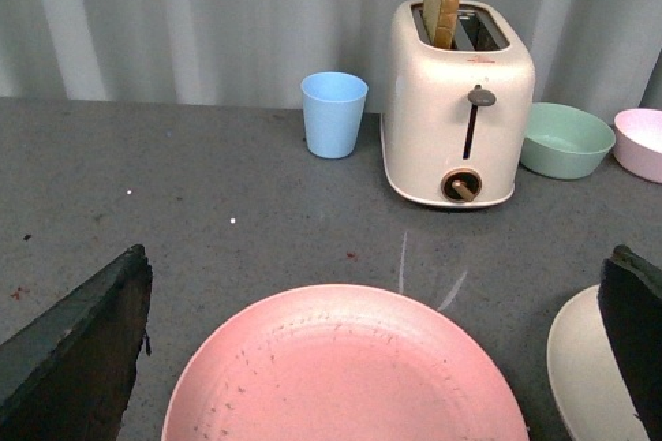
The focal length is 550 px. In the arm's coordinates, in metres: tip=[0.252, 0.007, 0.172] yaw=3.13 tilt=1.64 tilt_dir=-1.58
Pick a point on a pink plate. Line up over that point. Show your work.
Pink plate: pixel (347, 384)
Where the gripper would land: below the picture
Offset right in the picture ≈ 0.015 m
Offset up in the picture ≈ 0.201 m
Picture right, in the arm's axes = (cos(yaw), sin(yaw)) = (cos(3.13), sin(3.13)) = (-1.000, 0.012)
Picture up, in the arm's axes = (-sin(yaw), cos(yaw)) = (-0.012, -1.000)
Move = offset right × picture right + offset up × picture up = 0.015 × (-1.000, 0.012) + 0.201 × (-0.012, -1.000) = (-0.017, -0.201) m
Goal = tip + move = (0.252, 0.007) + (-0.017, -0.201) = (0.235, -0.194) m
Length of the move = √((-0.017)² + (-0.201)²) = 0.202 m
Lined up before the move (within 0.02 m)? 0.202 ≥ 0.02, so no
